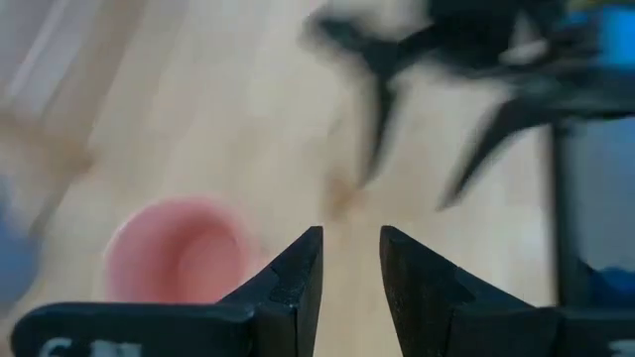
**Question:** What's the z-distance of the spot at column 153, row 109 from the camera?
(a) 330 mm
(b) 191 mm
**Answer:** (a)

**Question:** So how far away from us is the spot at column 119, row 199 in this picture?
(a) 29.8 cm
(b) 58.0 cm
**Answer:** (a)

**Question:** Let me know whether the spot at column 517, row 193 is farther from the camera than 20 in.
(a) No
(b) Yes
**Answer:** (a)

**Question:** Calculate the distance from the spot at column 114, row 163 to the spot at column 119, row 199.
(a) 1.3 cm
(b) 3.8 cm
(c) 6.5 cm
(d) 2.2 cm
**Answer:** (b)

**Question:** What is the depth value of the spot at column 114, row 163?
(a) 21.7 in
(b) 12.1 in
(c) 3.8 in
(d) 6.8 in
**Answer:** (b)

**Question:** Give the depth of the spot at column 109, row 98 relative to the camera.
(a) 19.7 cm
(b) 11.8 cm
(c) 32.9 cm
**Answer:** (c)

